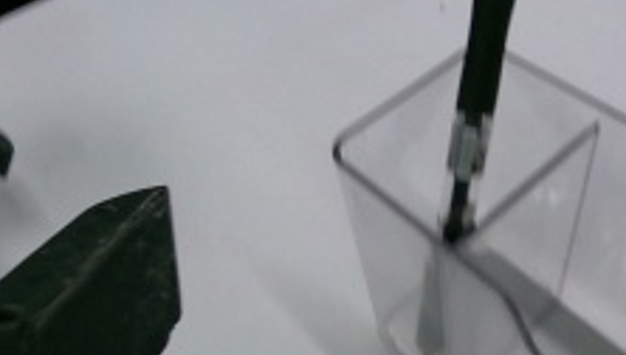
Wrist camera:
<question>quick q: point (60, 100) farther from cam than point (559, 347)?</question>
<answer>Yes</answer>
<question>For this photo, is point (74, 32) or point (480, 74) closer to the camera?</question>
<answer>Point (480, 74)</answer>
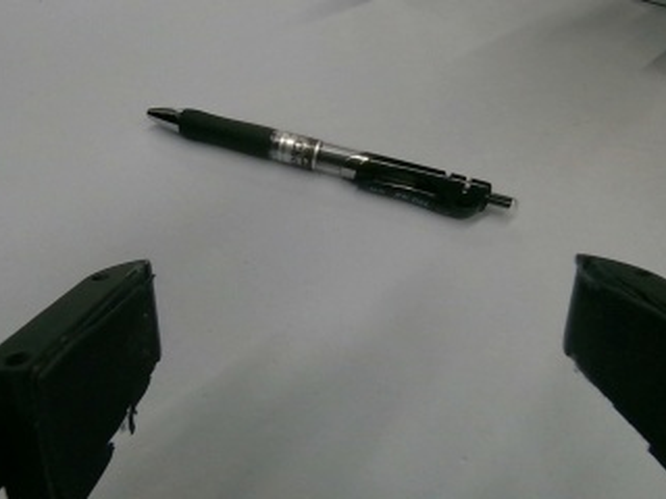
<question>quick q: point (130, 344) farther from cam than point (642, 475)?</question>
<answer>No</answer>
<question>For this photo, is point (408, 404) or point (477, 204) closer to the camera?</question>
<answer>Point (408, 404)</answer>
